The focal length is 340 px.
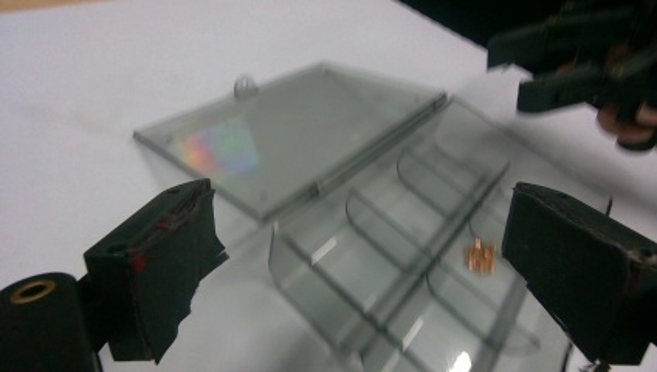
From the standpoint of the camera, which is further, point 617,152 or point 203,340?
point 617,152

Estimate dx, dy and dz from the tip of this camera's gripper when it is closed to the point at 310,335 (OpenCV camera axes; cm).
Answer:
(-1.8, 6.4, 4.7)

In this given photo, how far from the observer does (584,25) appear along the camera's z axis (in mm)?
226

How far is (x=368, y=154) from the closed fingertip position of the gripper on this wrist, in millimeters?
77

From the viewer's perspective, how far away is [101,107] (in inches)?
8.83

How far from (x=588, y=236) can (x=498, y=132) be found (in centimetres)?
28.3

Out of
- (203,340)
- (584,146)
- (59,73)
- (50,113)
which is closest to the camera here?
(203,340)

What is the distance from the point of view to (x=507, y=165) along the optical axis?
286mm

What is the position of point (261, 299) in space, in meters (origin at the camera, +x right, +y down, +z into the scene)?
(-0.033, 0.056, 0.166)

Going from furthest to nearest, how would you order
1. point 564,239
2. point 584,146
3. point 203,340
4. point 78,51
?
point 584,146 → point 78,51 → point 203,340 → point 564,239

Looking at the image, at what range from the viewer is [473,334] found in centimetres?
17.9

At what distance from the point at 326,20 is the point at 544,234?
37.9 centimetres

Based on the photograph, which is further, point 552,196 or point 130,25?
point 130,25

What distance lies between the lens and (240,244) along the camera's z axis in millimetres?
183

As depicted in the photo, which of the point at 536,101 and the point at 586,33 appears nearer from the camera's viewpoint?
the point at 536,101

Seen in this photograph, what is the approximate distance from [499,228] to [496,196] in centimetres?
3.2

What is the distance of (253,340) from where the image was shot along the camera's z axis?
15.4cm

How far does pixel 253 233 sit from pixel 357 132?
0.407 feet

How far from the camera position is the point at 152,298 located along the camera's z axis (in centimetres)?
6.2

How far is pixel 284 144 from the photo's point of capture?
24.1 cm

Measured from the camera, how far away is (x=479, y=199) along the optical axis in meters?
0.23

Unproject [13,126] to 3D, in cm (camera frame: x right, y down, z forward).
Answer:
(-18.8, -3.6, 19.9)

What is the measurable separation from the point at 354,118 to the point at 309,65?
0.262 feet

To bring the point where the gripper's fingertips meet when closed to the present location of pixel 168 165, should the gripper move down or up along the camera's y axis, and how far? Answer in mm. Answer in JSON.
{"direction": "up", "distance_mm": 21}

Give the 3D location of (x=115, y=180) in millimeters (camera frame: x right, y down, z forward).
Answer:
(-122, -3, 191)

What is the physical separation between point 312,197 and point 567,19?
0.23 m

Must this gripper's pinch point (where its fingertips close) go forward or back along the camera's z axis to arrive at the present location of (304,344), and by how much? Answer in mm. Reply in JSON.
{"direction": "forward", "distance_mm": 44}
